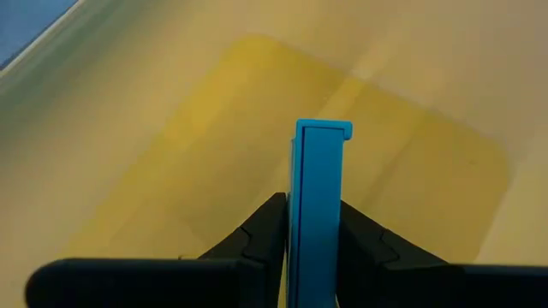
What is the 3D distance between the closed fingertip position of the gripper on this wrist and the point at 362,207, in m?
0.037

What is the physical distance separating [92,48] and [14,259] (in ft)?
0.432

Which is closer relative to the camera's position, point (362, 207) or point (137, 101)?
point (362, 207)

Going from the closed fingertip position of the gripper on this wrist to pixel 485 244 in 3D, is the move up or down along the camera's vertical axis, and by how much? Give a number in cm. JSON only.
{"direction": "down", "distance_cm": 1.9}

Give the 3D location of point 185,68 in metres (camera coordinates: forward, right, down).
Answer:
(0.169, -0.056, -0.054)

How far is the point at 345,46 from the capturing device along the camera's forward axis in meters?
0.164

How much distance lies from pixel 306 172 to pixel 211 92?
0.103 metres

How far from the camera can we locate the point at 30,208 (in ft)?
0.480

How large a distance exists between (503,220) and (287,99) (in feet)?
0.386

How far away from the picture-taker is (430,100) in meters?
0.147

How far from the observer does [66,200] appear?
146mm

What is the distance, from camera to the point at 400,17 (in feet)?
0.551

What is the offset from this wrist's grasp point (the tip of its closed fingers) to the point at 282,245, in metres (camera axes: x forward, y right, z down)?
(-0.026, -0.008, 0.008)

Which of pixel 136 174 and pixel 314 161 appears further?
pixel 136 174

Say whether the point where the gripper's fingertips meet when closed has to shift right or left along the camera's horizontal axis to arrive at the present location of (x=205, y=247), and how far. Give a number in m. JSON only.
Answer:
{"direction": "left", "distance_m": 0.044}

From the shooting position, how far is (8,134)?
0.165 meters

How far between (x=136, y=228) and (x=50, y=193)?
0.056 m

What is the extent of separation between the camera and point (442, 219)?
0.125m

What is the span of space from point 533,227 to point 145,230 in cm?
17.8

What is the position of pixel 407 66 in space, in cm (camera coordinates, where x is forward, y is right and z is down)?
(15.5, 7.4, -5.1)

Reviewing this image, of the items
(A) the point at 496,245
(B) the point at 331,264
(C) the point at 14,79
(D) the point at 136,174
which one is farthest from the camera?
(C) the point at 14,79

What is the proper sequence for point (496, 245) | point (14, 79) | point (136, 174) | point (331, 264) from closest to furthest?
1. point (331, 264)
2. point (496, 245)
3. point (136, 174)
4. point (14, 79)

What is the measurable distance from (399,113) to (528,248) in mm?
81

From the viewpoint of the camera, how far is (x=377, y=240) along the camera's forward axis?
2.66 inches

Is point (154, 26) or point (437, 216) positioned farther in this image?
point (154, 26)

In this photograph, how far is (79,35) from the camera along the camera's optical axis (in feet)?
0.605

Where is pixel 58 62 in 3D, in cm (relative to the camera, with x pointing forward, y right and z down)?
(18.0, -14.3, -6.2)
